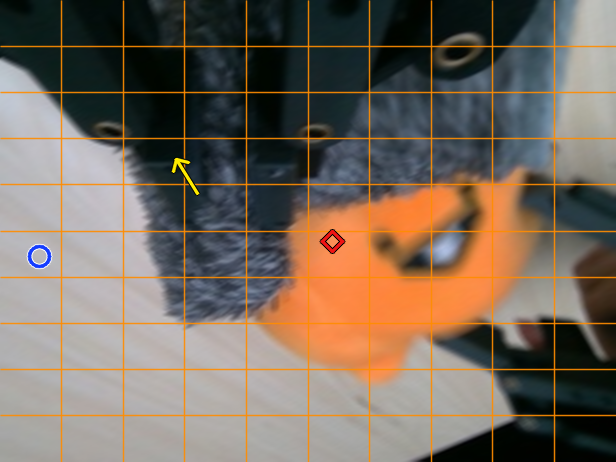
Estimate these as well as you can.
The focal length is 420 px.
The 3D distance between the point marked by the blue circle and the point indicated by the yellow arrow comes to 176 millimetres.
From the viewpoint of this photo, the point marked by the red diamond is 121 millimetres away.
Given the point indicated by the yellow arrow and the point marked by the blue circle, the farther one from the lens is the point marked by the blue circle.
